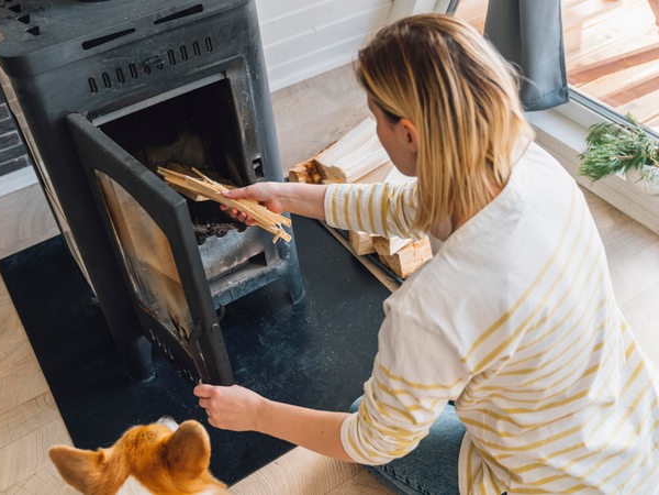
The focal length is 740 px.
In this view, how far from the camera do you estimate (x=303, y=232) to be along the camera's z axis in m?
2.16

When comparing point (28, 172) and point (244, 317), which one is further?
point (28, 172)

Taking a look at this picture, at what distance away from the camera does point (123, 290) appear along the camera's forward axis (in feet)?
5.39

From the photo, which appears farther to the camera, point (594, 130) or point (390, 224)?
point (594, 130)

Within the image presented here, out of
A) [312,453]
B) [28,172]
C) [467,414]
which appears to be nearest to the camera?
[467,414]

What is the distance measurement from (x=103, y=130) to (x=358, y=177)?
28.3 inches

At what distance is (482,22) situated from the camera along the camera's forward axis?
2587 millimetres

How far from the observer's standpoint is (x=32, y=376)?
1.85 meters

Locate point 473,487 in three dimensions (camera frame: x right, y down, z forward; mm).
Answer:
(236, 392, 1202)

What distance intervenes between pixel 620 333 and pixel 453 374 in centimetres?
30

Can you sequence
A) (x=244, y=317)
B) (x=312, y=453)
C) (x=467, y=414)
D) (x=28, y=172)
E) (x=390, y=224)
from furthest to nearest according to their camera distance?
1. (x=28, y=172)
2. (x=244, y=317)
3. (x=312, y=453)
4. (x=390, y=224)
5. (x=467, y=414)

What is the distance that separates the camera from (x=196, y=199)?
1.56 metres

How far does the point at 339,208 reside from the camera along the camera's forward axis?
1.42 meters

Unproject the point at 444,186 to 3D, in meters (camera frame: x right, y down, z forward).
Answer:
(0.15, -0.08, 0.95)

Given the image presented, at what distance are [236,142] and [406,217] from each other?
461mm

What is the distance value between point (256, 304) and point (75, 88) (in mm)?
829

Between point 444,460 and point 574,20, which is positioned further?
point 574,20

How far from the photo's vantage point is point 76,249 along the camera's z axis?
1.74 m

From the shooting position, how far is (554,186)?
1.00 m

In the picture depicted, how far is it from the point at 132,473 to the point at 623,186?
163cm

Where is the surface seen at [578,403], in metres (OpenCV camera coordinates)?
(0.36, 0.22, 1.05)

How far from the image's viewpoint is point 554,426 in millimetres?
1064

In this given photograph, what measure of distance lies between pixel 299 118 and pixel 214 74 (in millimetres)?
1150
